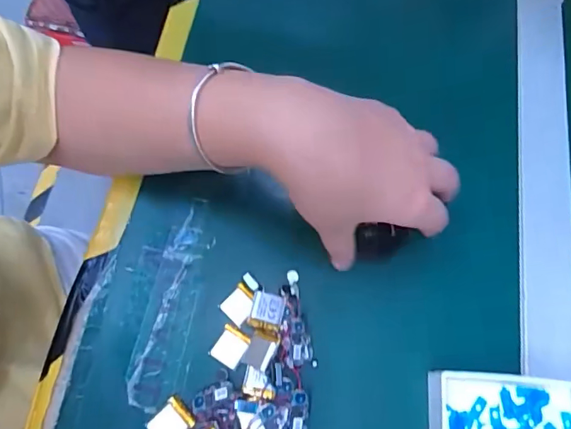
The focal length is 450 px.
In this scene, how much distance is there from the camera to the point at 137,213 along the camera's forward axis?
318mm

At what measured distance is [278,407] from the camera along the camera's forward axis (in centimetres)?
27.4

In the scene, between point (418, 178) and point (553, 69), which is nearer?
point (418, 178)

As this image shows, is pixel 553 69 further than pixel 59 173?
No

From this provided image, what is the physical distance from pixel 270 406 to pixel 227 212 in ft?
0.441

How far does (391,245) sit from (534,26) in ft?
0.875

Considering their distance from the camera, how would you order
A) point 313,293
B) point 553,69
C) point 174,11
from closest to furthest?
point 313,293 → point 174,11 → point 553,69

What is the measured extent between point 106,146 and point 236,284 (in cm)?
12.3

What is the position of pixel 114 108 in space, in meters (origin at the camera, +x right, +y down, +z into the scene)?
(-0.106, -0.066, 0.276)

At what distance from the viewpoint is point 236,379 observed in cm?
28.1

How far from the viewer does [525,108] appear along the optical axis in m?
0.392

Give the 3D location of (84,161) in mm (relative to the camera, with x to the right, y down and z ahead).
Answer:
(-138, -36, 306)

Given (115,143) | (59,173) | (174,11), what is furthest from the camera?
(59,173)

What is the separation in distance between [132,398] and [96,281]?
0.079 m

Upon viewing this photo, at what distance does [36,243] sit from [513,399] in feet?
1.466

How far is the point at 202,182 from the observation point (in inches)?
13.04

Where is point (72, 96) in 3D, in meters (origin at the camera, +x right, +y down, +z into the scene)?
(-0.137, -0.076, 0.287)

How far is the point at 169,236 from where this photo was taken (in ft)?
1.034

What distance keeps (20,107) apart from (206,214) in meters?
0.131

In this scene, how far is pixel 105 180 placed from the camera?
115.7 centimetres

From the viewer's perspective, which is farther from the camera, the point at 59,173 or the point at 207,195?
the point at 59,173

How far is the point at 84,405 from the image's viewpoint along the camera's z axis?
27.5 centimetres

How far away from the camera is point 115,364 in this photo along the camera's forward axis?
11.18 inches
